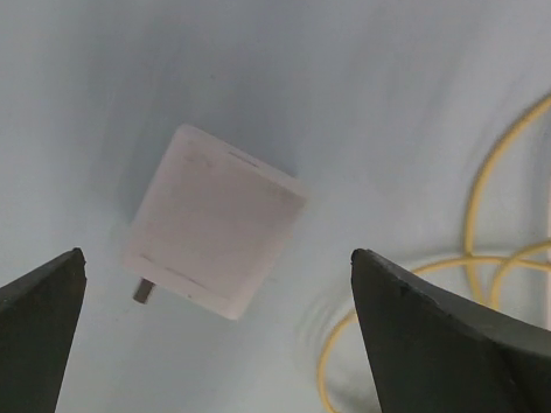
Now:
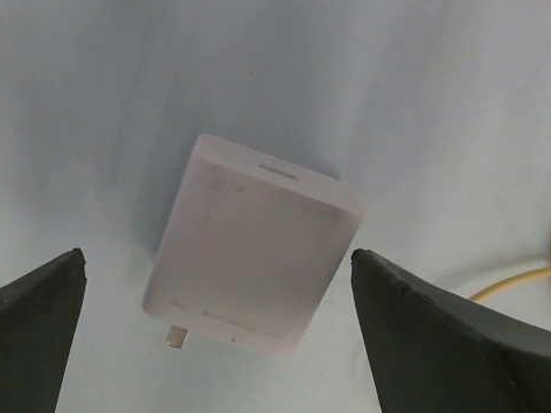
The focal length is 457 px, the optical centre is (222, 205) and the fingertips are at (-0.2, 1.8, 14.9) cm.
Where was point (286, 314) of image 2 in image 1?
[239, 278]
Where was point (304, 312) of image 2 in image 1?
[253, 278]
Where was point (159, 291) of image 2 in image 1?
[132, 244]
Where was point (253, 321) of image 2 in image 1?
[209, 281]
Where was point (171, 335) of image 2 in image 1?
[139, 290]
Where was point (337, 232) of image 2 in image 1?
[287, 212]
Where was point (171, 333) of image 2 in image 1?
[140, 287]
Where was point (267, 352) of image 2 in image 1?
[218, 310]
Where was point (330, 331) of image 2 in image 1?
[276, 300]
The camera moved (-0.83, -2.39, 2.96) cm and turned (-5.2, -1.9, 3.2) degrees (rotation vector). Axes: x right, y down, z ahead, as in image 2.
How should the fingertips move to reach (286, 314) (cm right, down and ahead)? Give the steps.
Same point in image 1: (239, 278)
Lens distortion: small
With the camera's turn undone = (239, 278) rotated by (5.2, 1.9, -3.2) degrees = (257, 235)
Parallax in y = 235 - 314 = -79 px
Pixels from centre = 235 - 205 = 30 px
Depth = (focal length × move down - pixels from centre × move ahead) / parallax = (457 × (-2.39) - 30 × 2.96) / (-79) = (-1092.23 - 88.8) / (-79) = -1181.03 / (-79) = 14.9 cm
Right of the camera = (x - centre x) × depth / focal length = (286 - 222) × 14.9 / 457 = 2.1 cm
Down from the camera = (y - centre y) × depth / focal length = (314 - 205) × 14.9 / 457 = 3.6 cm
Offset = (right, down, depth) - fingertips = (2.1, 3.6, 14.9) - (-0.2, 1.8, 14.9) = (2.3, 1.8, 0.0) cm
Would the fingertips close on that exact spot? maybe
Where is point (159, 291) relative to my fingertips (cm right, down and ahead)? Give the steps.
Same point in image 1: (132, 244)
Lens distortion: small
With the camera's turn undone = (132, 244) rotated by (5.2, 1.9, -3.2) degrees = (149, 207)
Parallax in y = 207 - 291 = -84 px
Pixels from centre = 207 - 205 = 2 px
Depth = (focal length × move down - pixels from centre × move ahead) / parallax = (457 × (-2.39) - 2 × 2.96) / (-84) = (-1092.23 - 5.92) / (-84) = -1098.15 / (-84) = 13.1 cm
Right of the camera = (x - centre x) × depth / focal length = (159 - 222) × 13.1 / 457 = -1.8 cm
Down from the camera = (y - centre y) × depth / focal length = (291 - 205) × 13.1 / 457 = 2.5 cm
Offset = (right, down, depth) - fingertips = (-1.8, 2.5, 13.1) - (-0.2, 1.8, 14.9) = (-1.6, 0.7, -1.8) cm
Would the fingertips close on that exact spot? yes
